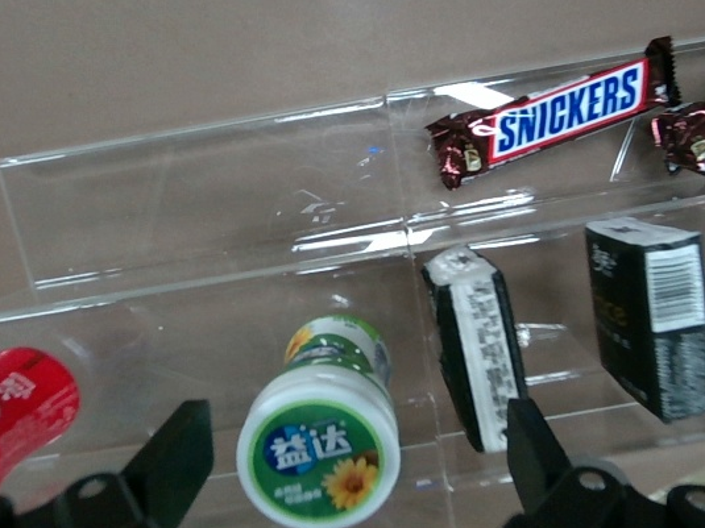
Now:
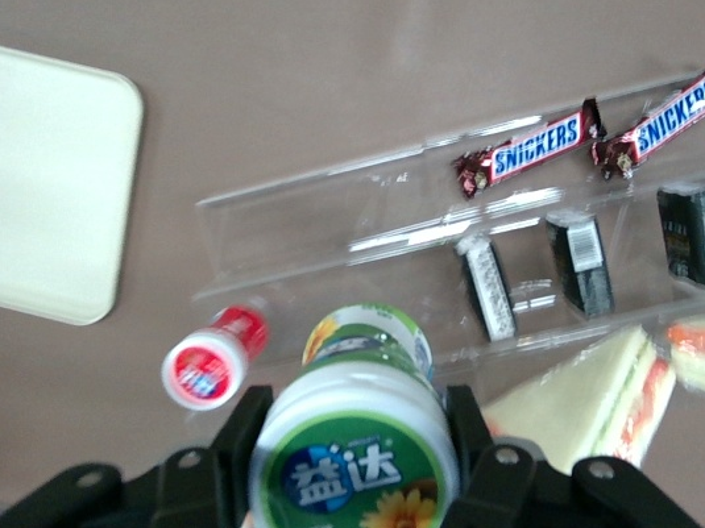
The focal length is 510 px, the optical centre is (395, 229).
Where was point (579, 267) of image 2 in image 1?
[661, 324]
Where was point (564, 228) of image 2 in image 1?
[638, 250]
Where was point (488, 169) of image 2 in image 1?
[487, 140]
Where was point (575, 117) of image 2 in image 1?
[635, 68]
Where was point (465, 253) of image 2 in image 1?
[449, 283]
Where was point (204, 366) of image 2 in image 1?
out of view
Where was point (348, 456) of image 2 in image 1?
moved
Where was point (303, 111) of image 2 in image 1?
[193, 26]
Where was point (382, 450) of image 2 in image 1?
moved
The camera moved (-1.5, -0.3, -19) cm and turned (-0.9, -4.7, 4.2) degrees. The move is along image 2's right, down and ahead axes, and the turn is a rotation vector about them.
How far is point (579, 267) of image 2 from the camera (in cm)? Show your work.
In image 1: (661, 324)
Lens distortion: small
With the camera's turn undone = (661, 324) rotated by (0.9, 4.7, -4.2) degrees = (722, 298)
Parallax in x = 722 − 579 = 143 px
Pixels from centre = 722 − 395 = 327 px
Depth = (focal length × move right − pixels from centre × move ahead) / parallax = (510 × (-1.5) − 327 × (-19)) / 143 = (-765 − (-6213)) / 143 = 5448 / 143 = 38.1 cm
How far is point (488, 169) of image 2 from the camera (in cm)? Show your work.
In image 1: (487, 140)
Lens distortion: small
With the camera's turn undone = (487, 140) rotated by (0.9, 4.7, -4.2) degrees = (524, 122)
Parallax in y = 122 − 169 = -47 px
Pixels from centre = 122 − 229 = -107 px
Depth = (focal length × move down − pixels from centre × move ahead) / parallax = (510 × (-0.3) − (-107) × (-19)) / (-47) = (-153 − 2033) / (-47) = -2186 / (-47) = 46.5 cm
